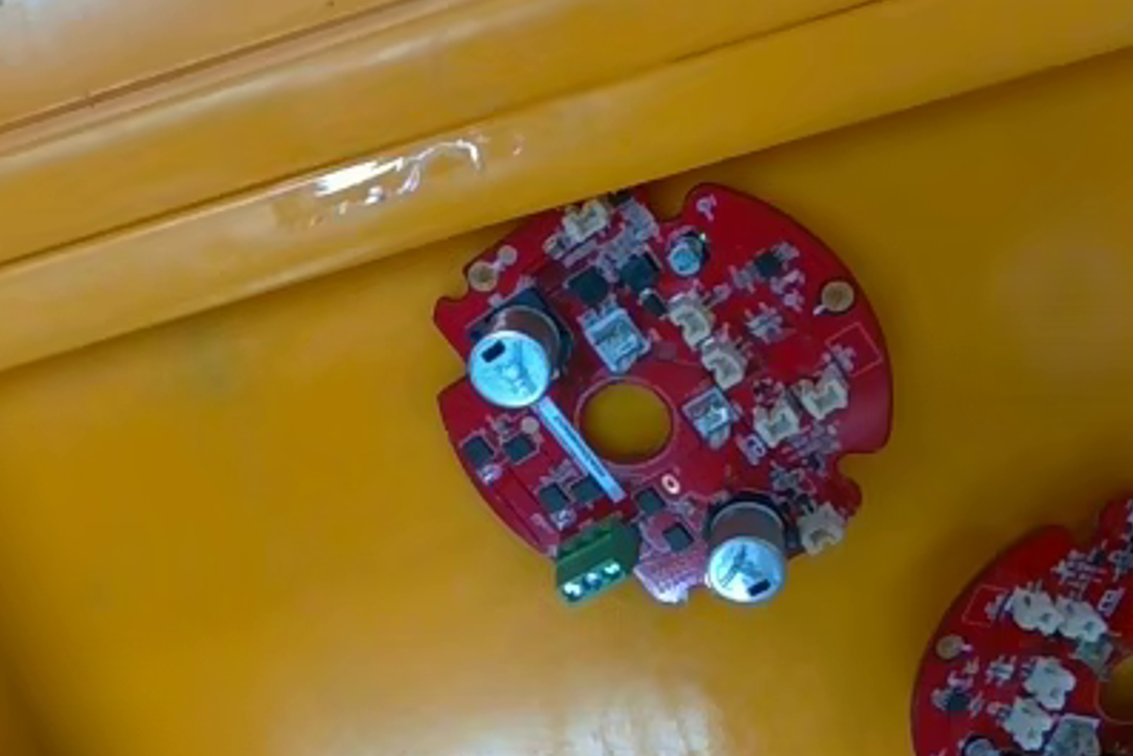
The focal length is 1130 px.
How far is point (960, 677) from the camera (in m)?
0.245
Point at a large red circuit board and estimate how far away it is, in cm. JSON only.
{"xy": [1105, 597], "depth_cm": 24.0}
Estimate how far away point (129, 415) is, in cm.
24.4
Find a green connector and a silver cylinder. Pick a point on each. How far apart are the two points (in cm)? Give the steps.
Green connector: at (597, 560), depth ≈ 23.4 cm
Silver cylinder: at (743, 549), depth ≈ 22.2 cm
Difference across the image ≈ 2.9 cm
Depth difference = 23.4 - 22.2 = 1.2 cm
Total distance = sqrt(difference across the image^2 + depth difference^2) = sqrt(2.9^2 + 1.2^2) = 3.1 cm
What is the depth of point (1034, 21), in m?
0.151
